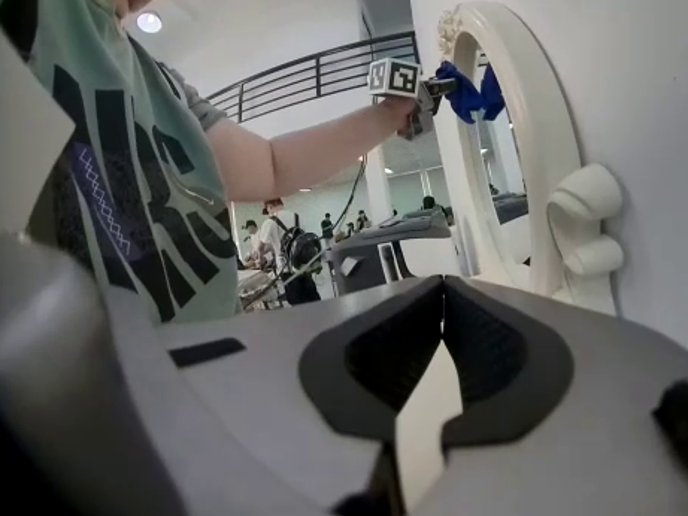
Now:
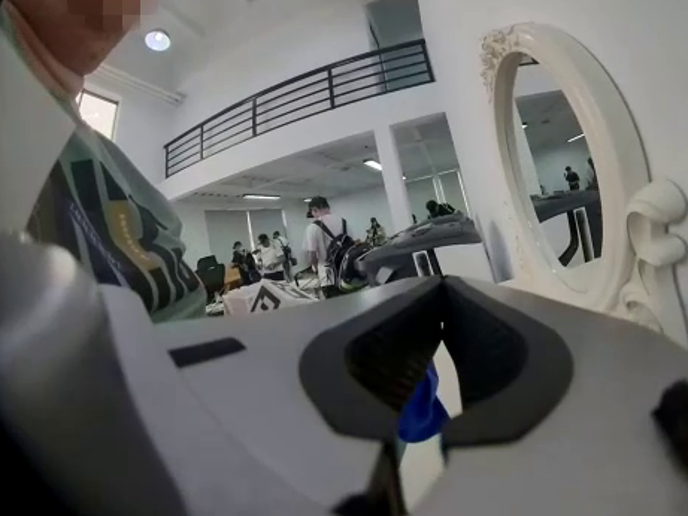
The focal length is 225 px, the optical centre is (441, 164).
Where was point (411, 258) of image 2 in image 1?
[376, 250]
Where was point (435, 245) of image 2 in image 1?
[401, 237]
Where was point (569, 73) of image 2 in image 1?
[498, 49]
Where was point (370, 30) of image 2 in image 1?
[362, 20]
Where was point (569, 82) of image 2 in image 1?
[497, 59]
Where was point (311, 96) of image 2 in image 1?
[297, 84]
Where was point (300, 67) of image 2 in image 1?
[289, 55]
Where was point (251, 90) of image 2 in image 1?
[239, 76]
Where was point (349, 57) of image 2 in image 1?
[339, 46]
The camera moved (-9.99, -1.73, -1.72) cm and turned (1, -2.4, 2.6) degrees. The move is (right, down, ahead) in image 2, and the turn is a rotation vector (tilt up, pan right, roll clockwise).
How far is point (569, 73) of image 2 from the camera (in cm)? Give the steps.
Same point in image 1: (498, 49)
Lens distortion: too large to triangulate
Depth ≈ 26.6 cm
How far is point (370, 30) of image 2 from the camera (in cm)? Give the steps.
Same point in image 1: (362, 20)
Lens distortion: too large to triangulate
Depth ≈ 326.2 cm
